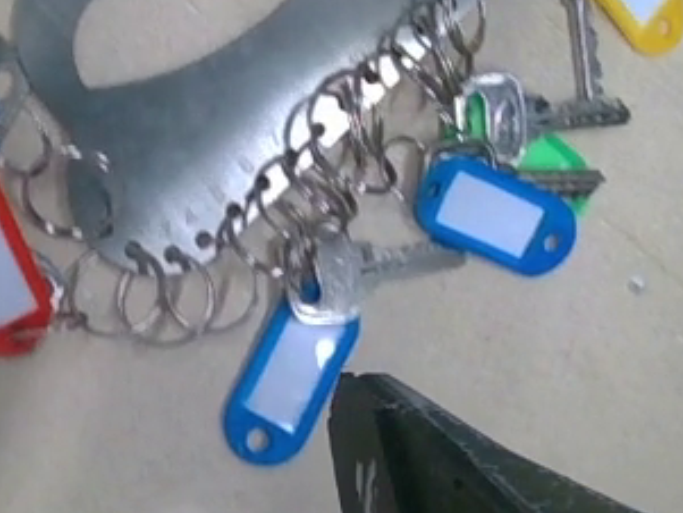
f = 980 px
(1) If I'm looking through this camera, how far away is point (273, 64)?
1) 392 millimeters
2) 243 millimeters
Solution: 2
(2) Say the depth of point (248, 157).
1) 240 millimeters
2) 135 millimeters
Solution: 1
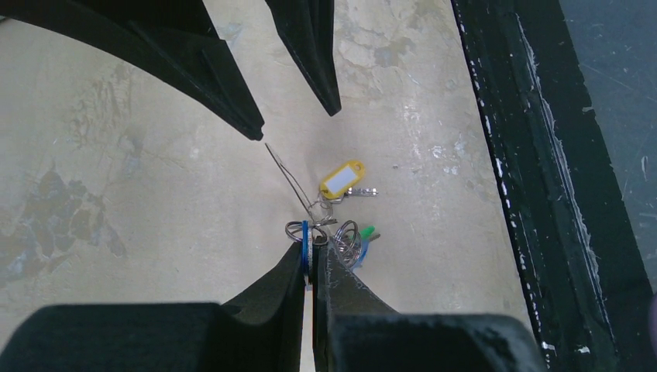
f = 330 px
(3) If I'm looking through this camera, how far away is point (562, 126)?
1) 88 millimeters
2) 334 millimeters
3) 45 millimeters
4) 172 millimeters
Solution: 2
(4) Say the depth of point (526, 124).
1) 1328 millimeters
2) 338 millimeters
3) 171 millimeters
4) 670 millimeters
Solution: 2
